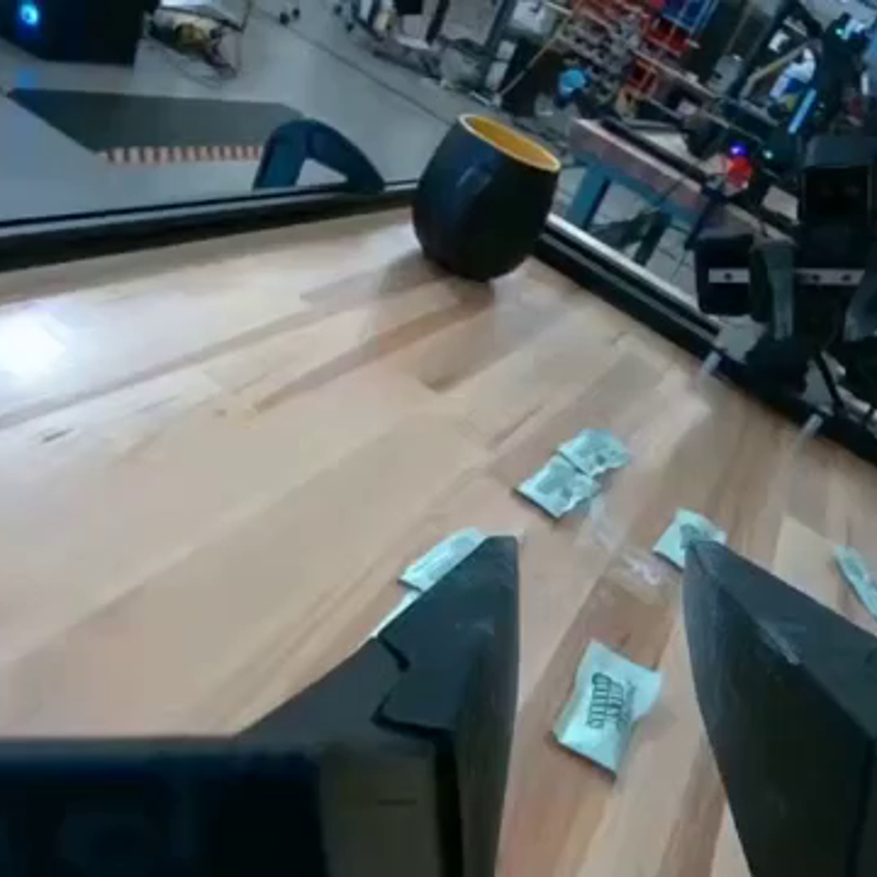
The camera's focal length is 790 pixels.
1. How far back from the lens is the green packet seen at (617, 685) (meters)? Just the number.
0.332
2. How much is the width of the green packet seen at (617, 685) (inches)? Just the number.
1.1
